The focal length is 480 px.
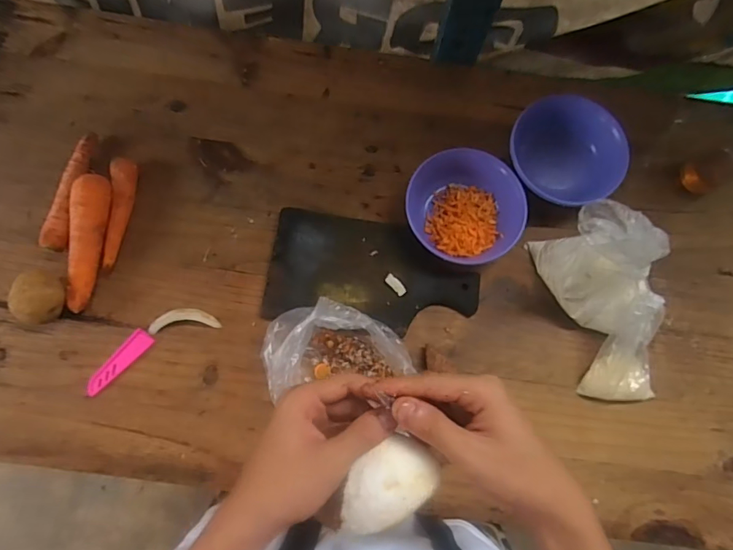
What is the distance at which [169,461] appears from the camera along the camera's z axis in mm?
552

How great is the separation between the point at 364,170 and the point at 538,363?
344 millimetres

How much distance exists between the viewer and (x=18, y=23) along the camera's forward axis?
0.705m

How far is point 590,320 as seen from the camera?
60.6 cm

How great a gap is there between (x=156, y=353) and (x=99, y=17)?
50.7 centimetres

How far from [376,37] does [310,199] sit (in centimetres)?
34.7

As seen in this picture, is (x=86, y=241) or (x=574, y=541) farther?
(x=86, y=241)

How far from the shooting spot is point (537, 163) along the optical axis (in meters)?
0.689

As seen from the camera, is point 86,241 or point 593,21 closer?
point 86,241

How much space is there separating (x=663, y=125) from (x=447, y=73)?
13.48 inches

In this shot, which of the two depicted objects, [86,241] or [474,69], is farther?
[474,69]

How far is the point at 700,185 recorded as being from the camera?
703 mm

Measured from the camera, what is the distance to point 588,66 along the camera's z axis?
0.865 meters

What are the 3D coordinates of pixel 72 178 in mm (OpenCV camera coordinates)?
(-374, -122, 607)

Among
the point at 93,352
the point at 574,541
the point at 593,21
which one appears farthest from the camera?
the point at 593,21

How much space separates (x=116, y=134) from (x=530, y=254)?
58.5cm

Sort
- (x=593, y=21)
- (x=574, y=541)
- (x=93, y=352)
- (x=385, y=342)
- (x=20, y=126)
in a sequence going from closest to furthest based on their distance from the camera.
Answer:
(x=574, y=541) → (x=385, y=342) → (x=93, y=352) → (x=20, y=126) → (x=593, y=21)

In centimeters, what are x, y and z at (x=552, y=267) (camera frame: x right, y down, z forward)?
(24.0, -1.0, 61.8)

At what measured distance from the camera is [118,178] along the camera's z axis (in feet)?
2.004

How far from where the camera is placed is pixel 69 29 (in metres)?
0.706

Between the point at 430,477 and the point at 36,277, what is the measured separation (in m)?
0.497

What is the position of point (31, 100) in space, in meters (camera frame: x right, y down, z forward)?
(-0.476, -0.247, 0.678)

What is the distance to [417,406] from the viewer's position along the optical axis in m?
0.309
